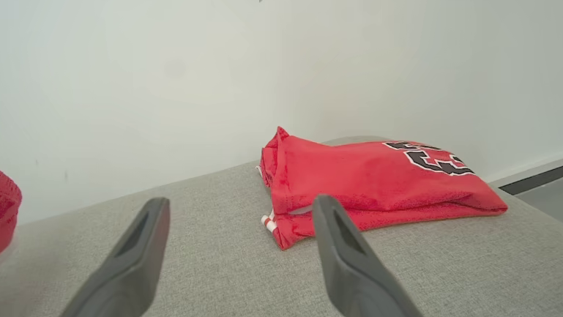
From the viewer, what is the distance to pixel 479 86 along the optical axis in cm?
74.8

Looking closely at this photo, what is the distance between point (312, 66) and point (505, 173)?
53.4 centimetres

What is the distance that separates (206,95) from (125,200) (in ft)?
0.789

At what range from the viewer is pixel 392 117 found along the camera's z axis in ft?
2.331

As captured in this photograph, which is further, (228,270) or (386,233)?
(386,233)

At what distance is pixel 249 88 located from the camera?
0.618 meters

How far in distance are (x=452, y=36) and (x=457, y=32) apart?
1.1cm

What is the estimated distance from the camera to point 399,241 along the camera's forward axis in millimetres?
295

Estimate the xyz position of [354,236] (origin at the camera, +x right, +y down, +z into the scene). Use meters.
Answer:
(0.019, 0.020, 0.093)

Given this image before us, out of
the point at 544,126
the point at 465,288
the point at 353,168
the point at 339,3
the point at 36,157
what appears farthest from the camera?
the point at 544,126

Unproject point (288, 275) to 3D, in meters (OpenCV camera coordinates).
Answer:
(0.005, 0.090, 0.270)

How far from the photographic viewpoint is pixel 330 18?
0.624 m

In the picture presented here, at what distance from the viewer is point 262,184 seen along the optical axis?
0.415m

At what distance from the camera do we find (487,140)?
0.796 metres

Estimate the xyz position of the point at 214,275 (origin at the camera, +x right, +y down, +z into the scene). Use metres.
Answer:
(-0.054, 0.093, 0.276)

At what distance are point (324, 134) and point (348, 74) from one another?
11.1 centimetres

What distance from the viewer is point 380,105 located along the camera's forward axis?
69.6 cm

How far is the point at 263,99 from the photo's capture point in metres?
0.630

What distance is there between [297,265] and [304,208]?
0.059 metres

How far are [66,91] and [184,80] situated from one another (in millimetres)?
181

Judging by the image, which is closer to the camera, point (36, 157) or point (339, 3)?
point (36, 157)

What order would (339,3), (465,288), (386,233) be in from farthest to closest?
(339,3)
(386,233)
(465,288)

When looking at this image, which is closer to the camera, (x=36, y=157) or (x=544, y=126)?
(x=36, y=157)
